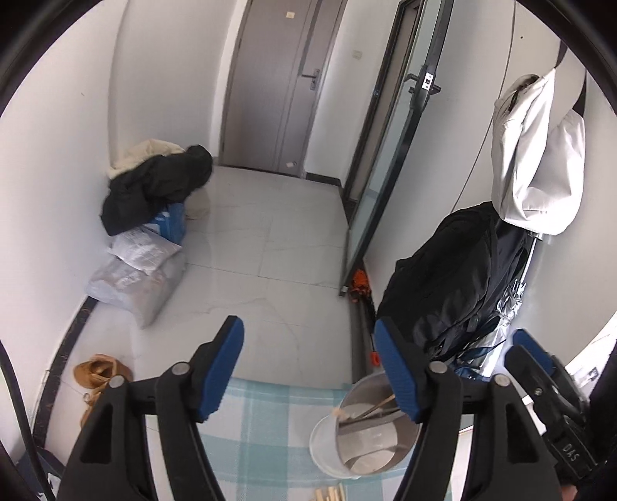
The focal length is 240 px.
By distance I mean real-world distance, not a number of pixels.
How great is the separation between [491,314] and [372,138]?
5.566 feet

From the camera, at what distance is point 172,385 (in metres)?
0.064

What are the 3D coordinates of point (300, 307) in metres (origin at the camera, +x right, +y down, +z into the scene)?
(-0.033, 0.199, 1.045)

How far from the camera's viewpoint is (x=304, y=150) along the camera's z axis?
210.4 centimetres

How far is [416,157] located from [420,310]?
0.683m

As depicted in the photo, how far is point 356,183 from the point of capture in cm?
197.2

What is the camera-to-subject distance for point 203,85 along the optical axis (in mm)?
1342

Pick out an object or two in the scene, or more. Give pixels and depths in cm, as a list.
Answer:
- pale tiled floor (270,247): 132.5 cm
- black backpack (447,278): 40.7 cm
- blue-and-white checked table cloth (270,416): 30.9 cm

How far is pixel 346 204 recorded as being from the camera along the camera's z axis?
1981 mm

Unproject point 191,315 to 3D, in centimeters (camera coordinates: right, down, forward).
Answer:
(-47.6, 21.5, 86.7)

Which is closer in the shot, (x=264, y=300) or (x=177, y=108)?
(x=264, y=300)

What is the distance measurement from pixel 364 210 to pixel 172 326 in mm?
1120

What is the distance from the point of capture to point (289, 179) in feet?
7.128

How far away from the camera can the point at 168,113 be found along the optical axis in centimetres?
105.0

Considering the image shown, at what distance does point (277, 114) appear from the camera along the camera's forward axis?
186.4 centimetres

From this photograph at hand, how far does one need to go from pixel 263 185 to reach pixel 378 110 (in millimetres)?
1158

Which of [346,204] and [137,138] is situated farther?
[346,204]

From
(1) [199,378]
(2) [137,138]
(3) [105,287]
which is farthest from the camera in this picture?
(2) [137,138]
